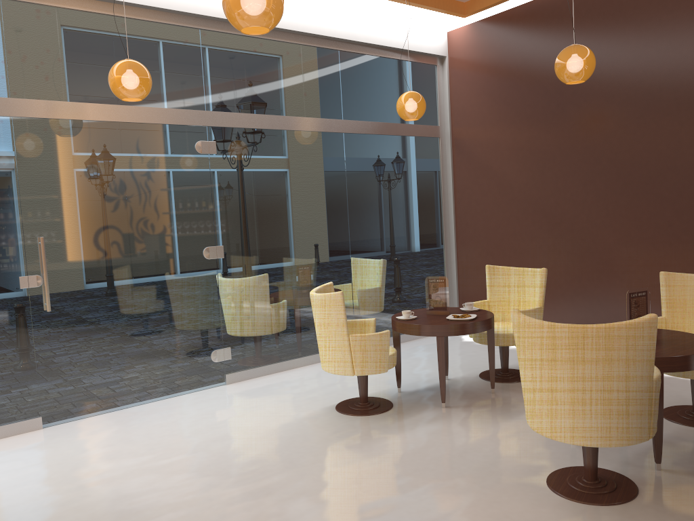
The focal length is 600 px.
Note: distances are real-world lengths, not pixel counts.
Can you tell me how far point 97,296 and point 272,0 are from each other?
3292mm

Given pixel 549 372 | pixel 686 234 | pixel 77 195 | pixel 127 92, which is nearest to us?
pixel 549 372

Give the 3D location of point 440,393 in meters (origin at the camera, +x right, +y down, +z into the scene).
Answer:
(0.75, 1.07, 4.82)

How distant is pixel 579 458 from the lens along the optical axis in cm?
373

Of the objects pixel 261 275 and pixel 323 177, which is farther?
pixel 323 177

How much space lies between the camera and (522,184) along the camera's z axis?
688 centimetres

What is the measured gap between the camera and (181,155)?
5.55 m

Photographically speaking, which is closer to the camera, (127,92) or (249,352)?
(127,92)

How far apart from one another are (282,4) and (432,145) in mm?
4900

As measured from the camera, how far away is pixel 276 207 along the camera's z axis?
6189 millimetres

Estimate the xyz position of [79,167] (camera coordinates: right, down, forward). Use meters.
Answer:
(-2.23, -0.78, 5.01)

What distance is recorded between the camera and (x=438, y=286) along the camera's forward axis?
5202 mm

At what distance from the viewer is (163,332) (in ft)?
18.0

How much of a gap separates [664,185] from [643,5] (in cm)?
168

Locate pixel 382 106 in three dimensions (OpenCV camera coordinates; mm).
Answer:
(417, -1798, 7039)

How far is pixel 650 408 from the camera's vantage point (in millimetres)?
3042

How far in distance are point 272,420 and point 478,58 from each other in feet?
16.2

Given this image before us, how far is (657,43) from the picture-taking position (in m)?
5.48

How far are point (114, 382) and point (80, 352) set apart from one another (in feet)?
1.34

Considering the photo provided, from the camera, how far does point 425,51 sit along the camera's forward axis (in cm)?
733

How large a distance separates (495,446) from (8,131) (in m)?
4.32

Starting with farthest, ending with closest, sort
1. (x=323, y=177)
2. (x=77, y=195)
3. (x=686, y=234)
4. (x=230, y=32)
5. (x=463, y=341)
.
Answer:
1. (x=463, y=341)
2. (x=323, y=177)
3. (x=230, y=32)
4. (x=686, y=234)
5. (x=77, y=195)
